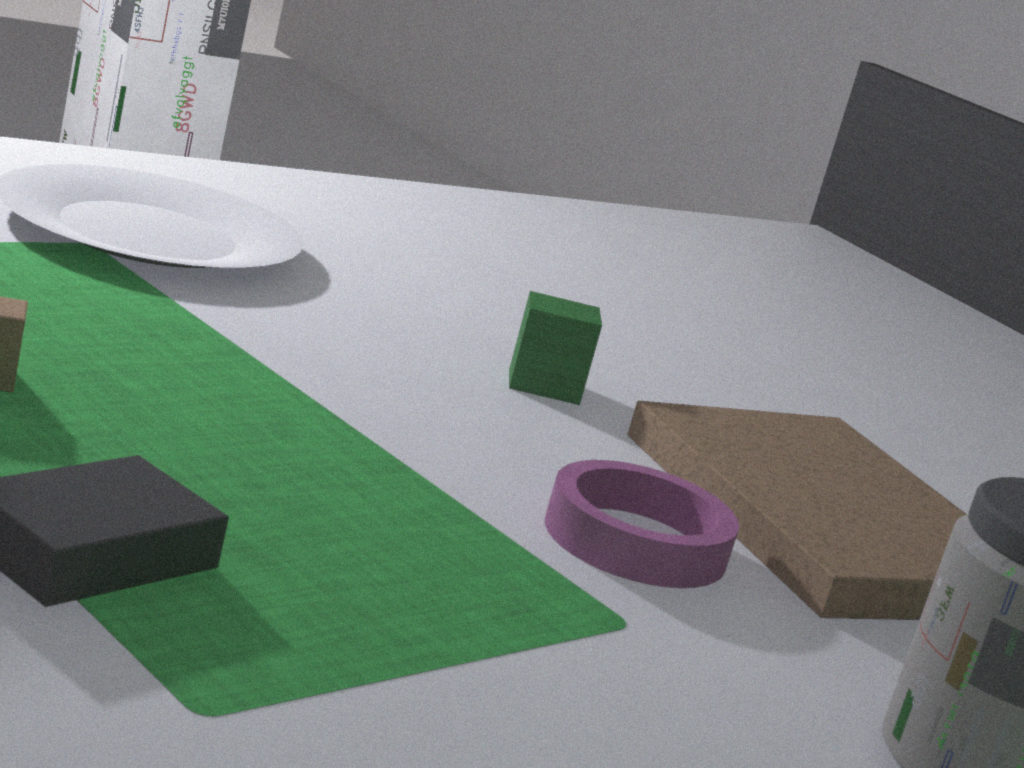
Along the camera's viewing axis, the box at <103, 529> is 28.4 inches out.
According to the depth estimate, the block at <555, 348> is 42.5 inches from the camera.
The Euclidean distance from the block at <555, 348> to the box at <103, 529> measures 16.4 inches.
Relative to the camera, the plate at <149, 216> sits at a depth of 48.3 inches.
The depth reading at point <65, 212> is 46.7 inches.
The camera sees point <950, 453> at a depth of 46.8 inches.
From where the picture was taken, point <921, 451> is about 46.4 inches away.
